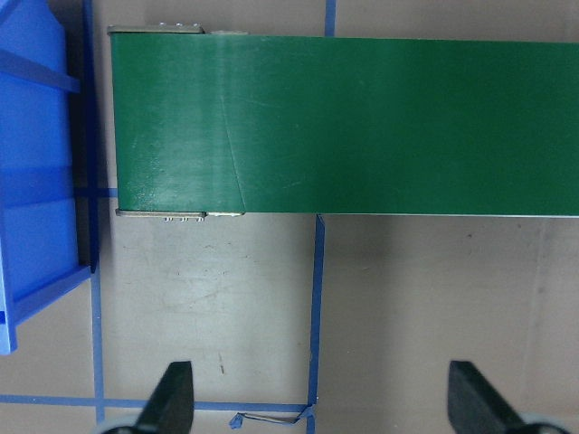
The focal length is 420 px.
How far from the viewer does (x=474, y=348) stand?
18.45 inches

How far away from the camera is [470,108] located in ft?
1.194

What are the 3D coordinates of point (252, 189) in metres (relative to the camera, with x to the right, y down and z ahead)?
(-0.035, -0.026, 0.371)

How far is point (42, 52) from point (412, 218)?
0.385 m

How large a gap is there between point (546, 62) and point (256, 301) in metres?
0.356

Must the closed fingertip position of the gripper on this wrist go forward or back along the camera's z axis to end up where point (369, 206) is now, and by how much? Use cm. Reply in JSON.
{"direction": "forward", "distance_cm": 21.4}

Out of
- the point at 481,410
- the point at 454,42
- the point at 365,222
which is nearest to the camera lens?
the point at 481,410

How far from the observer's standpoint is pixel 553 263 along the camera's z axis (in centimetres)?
45.6

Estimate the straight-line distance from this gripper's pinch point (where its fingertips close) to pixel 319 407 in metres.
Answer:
0.354

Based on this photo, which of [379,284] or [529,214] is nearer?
[529,214]

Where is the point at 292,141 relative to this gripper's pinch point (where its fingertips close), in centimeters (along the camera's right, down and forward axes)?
(-1.2, -12.5, 20.6)

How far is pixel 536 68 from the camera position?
36.0cm

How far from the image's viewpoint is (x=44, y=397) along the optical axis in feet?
1.552

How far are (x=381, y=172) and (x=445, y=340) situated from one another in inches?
8.71

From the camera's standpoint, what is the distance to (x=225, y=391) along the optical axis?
47.3 centimetres

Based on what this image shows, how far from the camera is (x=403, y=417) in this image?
0.480 m

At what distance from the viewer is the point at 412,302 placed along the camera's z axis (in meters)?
0.460

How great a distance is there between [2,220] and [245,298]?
0.237 metres

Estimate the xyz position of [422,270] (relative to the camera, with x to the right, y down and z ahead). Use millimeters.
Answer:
(141, 57, 455)

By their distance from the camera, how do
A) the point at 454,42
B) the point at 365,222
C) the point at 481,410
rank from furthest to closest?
the point at 365,222
the point at 454,42
the point at 481,410

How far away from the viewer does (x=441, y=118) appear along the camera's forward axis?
1.197ft

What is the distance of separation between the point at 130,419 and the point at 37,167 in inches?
11.72

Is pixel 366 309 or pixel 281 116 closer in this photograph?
pixel 281 116

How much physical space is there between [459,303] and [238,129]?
302 millimetres

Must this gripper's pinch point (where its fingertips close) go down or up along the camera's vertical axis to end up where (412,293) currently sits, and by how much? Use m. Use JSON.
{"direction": "down", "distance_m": 0.024}

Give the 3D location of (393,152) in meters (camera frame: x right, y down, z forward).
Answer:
(0.089, -0.058, 0.368)

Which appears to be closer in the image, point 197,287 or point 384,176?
point 384,176
